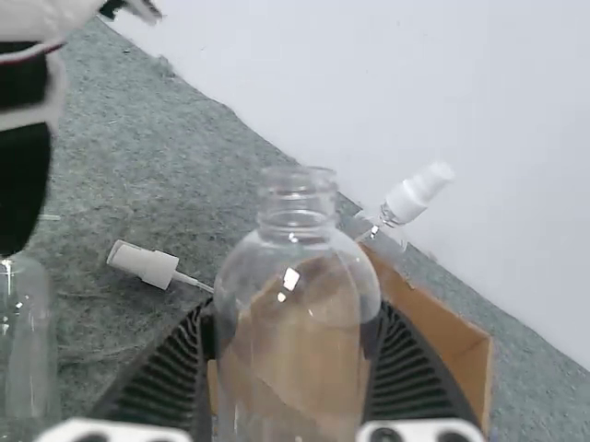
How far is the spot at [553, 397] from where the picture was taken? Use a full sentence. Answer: Along the camera's viewing axis, the spot at [553, 397] is 36.7 cm out.
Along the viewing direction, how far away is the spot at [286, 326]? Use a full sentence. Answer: Measured from the camera, the spot at [286, 326] is 10.8 cm away.
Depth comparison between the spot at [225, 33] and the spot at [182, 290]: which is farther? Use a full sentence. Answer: Between the spot at [225, 33] and the spot at [182, 290], the greater distance from the camera belongs to the spot at [225, 33].
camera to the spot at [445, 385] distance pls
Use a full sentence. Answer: The spot at [445, 385] is at a depth of 9.0 cm.
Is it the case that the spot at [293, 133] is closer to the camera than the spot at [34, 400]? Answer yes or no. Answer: No
